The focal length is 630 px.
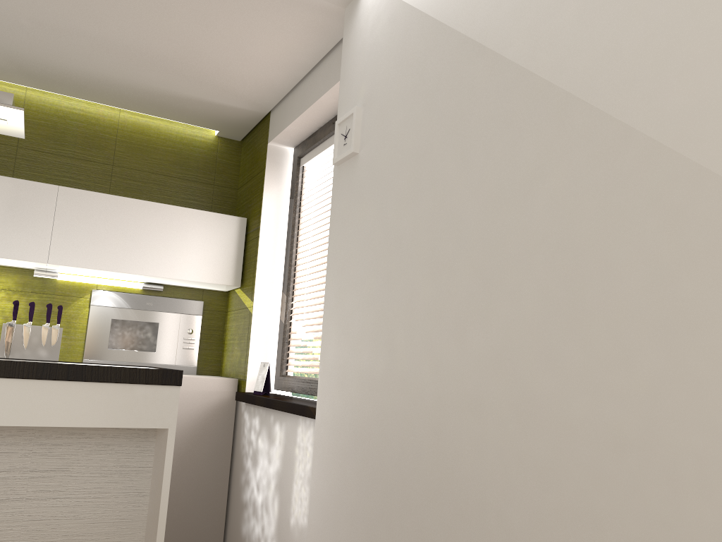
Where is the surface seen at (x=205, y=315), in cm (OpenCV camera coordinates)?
(-100, 28, 402)

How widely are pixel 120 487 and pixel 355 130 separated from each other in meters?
1.53

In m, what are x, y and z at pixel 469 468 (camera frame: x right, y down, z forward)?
(0.26, 0.48, 1.53)

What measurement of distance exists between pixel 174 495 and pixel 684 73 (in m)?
3.16

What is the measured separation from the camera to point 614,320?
1.20 m

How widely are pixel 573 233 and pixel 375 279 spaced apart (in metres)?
0.86

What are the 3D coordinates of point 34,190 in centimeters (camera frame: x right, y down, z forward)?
(-174, -43, 334)

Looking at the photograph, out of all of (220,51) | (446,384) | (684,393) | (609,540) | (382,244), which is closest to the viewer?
(684,393)

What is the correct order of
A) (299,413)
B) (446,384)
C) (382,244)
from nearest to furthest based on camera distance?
(446,384)
(382,244)
(299,413)

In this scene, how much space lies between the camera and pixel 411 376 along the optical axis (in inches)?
71.2

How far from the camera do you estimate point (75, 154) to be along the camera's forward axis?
3.76 metres

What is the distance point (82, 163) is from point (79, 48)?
33.6 inches

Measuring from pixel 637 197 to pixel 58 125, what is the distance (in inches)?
139

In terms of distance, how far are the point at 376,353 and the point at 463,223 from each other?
0.56m

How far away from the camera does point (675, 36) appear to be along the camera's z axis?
1.16m

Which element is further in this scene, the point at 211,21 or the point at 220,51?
the point at 220,51

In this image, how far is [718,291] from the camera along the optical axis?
1022 mm

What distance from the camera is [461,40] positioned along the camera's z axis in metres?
1.80

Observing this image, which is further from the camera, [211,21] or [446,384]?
[211,21]

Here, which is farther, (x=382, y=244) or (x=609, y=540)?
(x=382, y=244)

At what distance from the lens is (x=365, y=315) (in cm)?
211

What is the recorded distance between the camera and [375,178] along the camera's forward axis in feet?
7.13

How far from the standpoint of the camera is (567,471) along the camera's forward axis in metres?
1.25
